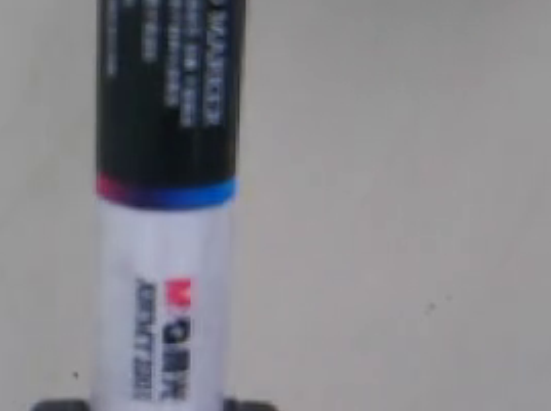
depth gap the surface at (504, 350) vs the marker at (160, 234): 9 centimeters.
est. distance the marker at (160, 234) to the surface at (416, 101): 8 centimeters.
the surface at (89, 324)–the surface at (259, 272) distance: 3 centimeters.
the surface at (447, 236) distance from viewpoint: 18 centimeters.
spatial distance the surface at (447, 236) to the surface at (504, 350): 3 centimeters.
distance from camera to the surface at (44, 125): 17 centimeters.
